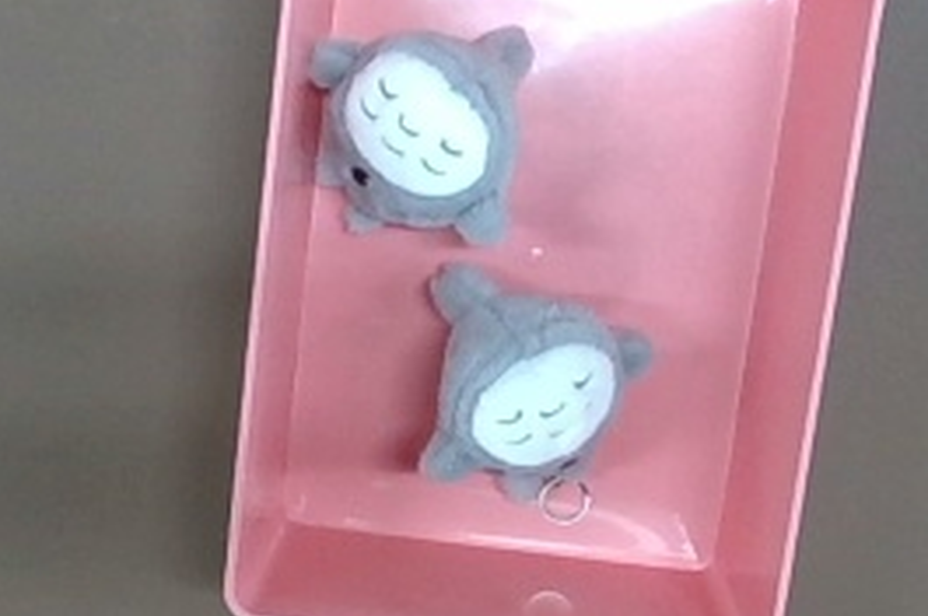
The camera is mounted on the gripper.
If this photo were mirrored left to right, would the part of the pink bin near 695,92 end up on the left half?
yes
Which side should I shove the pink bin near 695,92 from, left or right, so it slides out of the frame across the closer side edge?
left
